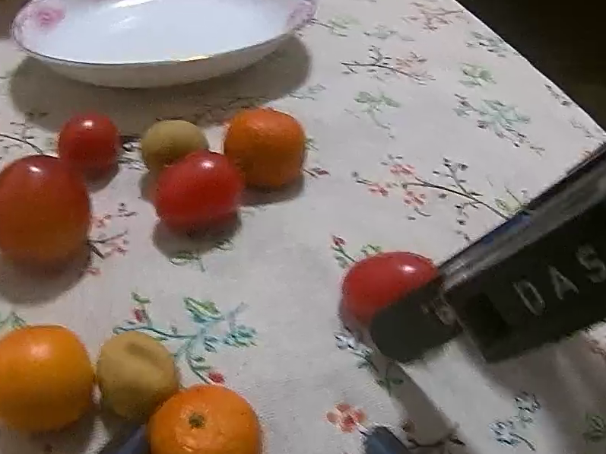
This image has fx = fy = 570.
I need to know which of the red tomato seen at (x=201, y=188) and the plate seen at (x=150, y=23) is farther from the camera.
The plate
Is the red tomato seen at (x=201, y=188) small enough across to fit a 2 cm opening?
No
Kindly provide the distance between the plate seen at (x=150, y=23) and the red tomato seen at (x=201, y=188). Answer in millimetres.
200 mm
